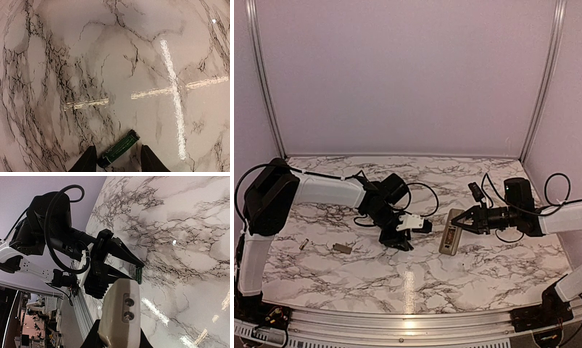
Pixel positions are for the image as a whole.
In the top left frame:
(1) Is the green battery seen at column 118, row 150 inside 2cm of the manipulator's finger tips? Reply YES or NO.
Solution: YES.
